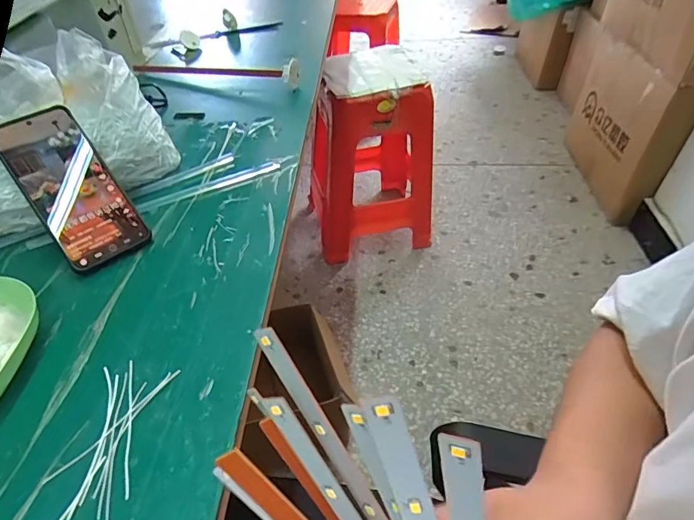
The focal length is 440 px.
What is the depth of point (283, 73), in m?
0.667
